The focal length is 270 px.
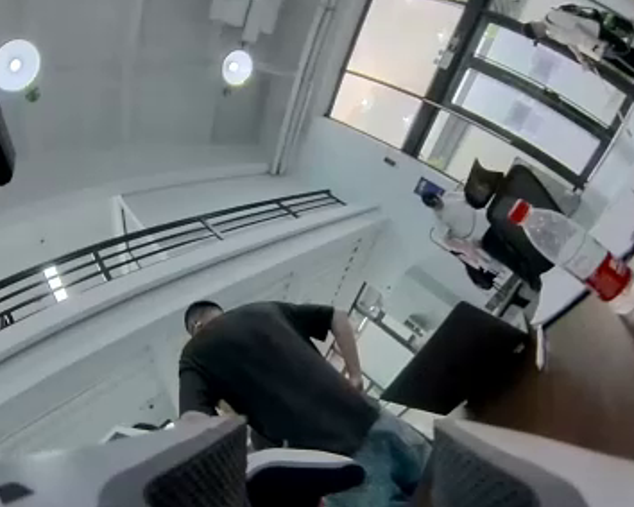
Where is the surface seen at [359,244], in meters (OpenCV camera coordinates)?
(0.694, -0.153, 4.435)

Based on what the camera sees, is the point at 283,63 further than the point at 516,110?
Yes

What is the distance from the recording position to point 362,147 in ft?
13.66

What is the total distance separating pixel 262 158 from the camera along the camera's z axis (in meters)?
5.07

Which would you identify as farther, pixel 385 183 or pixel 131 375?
pixel 385 183

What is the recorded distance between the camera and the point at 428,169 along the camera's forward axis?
142.28 inches

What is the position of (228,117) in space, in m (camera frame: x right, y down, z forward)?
(-1.582, -2.426, 4.547)

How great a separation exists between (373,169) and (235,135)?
2.67 meters

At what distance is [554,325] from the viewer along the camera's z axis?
1.353 ft

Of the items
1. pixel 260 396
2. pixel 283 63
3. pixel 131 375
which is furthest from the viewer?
pixel 283 63

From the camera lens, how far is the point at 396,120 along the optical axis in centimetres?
393.0

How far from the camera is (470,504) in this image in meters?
0.06

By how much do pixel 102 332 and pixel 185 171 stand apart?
10.309 feet

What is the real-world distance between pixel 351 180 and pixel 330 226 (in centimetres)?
136.0

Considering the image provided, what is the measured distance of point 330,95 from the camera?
4455 mm

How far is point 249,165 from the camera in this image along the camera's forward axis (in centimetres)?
469.9

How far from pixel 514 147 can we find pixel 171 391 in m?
5.10

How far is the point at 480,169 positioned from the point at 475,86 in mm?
3112

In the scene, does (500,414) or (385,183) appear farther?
(385,183)

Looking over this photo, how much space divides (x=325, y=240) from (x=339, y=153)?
6.600ft

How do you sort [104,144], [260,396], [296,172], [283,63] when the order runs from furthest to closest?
[296,172] > [283,63] > [104,144] > [260,396]

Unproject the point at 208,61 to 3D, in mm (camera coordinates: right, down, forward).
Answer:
(-1690, -2967, 3678)

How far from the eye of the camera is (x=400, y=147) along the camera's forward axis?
4.00 m
